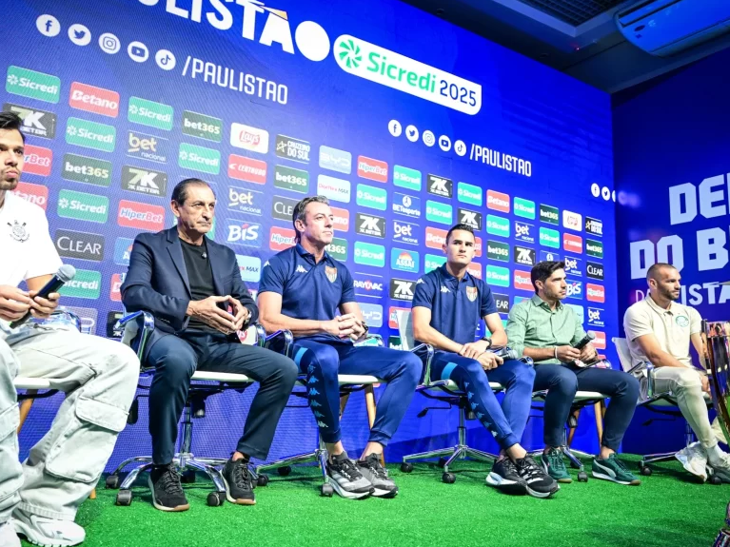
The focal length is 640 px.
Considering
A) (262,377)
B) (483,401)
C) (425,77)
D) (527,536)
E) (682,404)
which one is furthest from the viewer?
(425,77)

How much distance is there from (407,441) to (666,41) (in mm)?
4340

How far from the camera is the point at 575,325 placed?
4.14 m

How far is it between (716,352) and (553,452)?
8.49 ft

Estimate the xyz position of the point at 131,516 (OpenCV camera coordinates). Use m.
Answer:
(-0.76, 0.79, 2.05)

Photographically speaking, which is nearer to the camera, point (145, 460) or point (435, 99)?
point (145, 460)

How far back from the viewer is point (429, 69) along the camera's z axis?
5.30m

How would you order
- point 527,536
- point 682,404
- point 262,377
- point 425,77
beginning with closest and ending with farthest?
point 527,536 → point 262,377 → point 682,404 → point 425,77

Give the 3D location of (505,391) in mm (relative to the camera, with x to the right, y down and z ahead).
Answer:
(749, 630, 3456)

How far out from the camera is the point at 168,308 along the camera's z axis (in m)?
2.46

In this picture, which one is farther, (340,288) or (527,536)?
(340,288)

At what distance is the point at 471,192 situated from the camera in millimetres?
5370

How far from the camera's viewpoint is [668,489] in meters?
3.36

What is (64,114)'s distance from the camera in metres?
3.41

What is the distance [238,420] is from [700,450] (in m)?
2.69

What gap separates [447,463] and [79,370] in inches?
85.1

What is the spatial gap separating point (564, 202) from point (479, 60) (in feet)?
5.07

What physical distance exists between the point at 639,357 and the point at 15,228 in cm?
375

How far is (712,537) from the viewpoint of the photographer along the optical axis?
84.5 inches

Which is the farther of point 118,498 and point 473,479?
point 473,479

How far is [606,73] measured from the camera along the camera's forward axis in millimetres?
6898

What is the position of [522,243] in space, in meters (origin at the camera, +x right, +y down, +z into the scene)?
(1.36, -0.26, 5.64)

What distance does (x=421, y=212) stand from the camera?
4.96m
